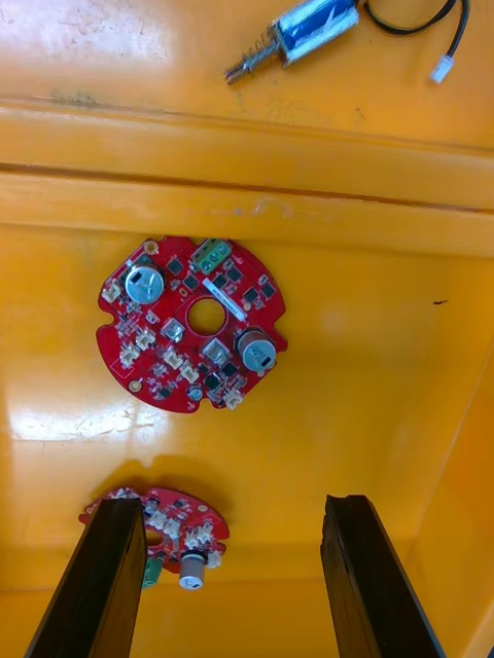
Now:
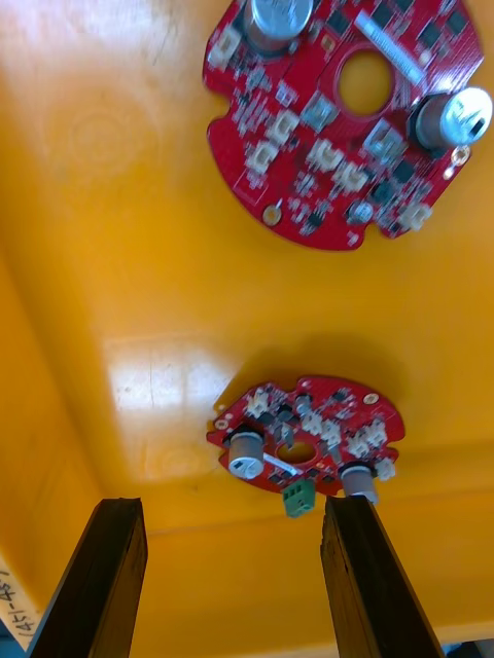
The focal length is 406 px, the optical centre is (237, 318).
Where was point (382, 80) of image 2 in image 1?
[220, 313]
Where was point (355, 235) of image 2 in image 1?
[192, 405]
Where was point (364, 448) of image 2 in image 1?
[195, 543]
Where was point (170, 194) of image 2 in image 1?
[71, 354]
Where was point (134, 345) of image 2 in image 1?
[31, 445]
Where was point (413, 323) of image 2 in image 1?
[242, 456]
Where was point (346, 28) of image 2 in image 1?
[196, 285]
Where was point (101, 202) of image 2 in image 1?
[21, 351]
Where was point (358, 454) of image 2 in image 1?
[191, 547]
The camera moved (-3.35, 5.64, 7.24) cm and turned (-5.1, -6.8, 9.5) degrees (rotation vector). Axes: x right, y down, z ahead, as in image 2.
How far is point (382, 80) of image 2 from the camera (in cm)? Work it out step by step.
Same point in image 1: (220, 313)
Lens distortion: small
Without the rotation = (220, 313) rotated by (5.1, 6.8, -9.5) degrees = (264, 276)
Parallax in y = 276 − 80 = 196 px
Pixels from centre = 276 − 318 = -42 px
Depth = (focal length × move down − pixels from centre × move ahead) ÷ parallax = (406 × 5.64 − (-42) × 7.24) ÷ 196 = (2289.84 − (-304.08)) ÷ 196 = 2593.92 ÷ 196 = 13.2 cm
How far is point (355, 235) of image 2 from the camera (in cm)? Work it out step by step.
Same point in image 1: (192, 405)
Lens distortion: small
Without the rotation = (192, 405) rotated by (5.1, 6.8, -9.5) degrees = (252, 370)
Parallax in y = 370 − 235 = 135 px
Pixels from centre = 370 − 318 = 52 px
Depth = (focal length × move down − pixels from centre × move ahead) ÷ parallax = (406 × 5.64 − 52 × 7.24) ÷ 135 = (2289.84 − 376.48) ÷ 135 = 1913.36 ÷ 135 = 14.2 cm
